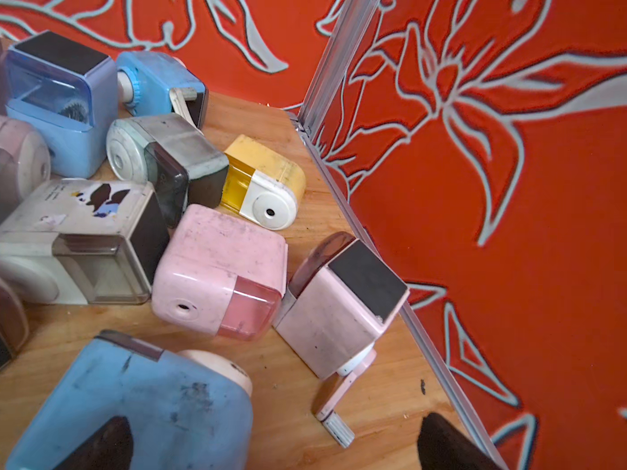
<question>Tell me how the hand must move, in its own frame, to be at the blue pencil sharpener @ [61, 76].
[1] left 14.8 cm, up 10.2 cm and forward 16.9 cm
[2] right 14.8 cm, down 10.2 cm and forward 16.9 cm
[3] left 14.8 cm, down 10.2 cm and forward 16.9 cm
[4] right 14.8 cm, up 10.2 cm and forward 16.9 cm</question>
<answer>[1] left 14.8 cm, up 10.2 cm and forward 16.9 cm</answer>
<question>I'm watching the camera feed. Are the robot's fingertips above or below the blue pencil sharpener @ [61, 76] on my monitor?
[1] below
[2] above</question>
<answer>[1] below</answer>
